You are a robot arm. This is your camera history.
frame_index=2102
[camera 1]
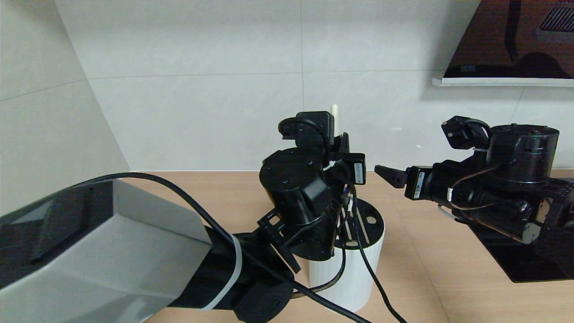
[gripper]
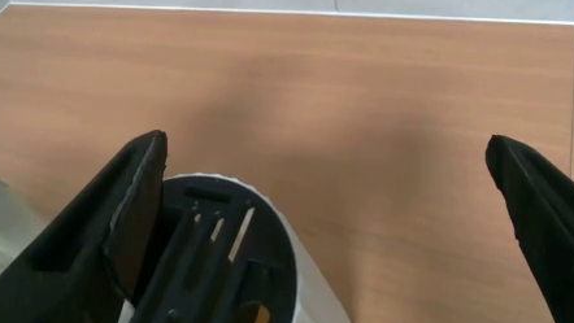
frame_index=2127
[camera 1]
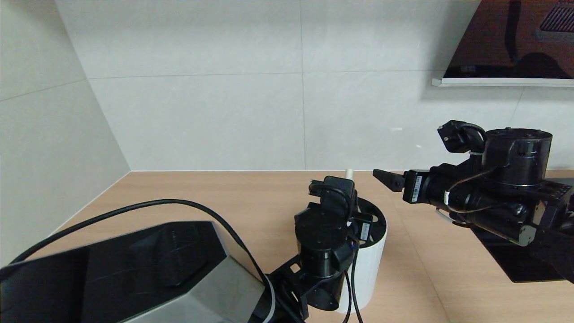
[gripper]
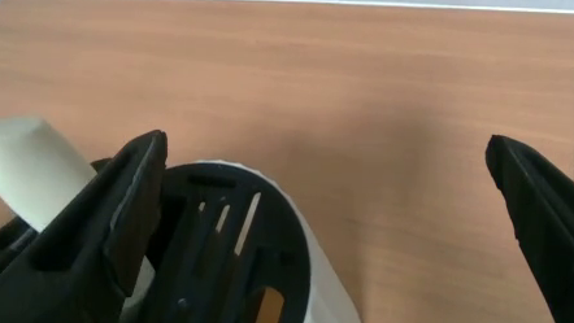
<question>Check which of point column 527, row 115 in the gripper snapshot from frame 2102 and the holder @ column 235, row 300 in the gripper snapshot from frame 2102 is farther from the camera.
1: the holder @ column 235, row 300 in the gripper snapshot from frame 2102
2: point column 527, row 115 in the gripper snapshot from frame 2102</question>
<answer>2: point column 527, row 115 in the gripper snapshot from frame 2102</answer>
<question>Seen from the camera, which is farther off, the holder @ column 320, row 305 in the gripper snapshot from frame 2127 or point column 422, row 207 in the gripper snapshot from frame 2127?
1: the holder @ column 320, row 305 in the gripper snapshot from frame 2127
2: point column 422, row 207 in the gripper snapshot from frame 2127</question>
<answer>2: point column 422, row 207 in the gripper snapshot from frame 2127</answer>
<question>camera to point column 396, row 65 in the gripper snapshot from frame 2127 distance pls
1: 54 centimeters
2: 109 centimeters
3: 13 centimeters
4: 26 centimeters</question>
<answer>1: 54 centimeters</answer>
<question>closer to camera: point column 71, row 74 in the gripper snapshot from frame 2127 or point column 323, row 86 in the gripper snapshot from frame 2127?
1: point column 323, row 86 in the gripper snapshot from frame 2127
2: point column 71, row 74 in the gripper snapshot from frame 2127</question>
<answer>1: point column 323, row 86 in the gripper snapshot from frame 2127</answer>
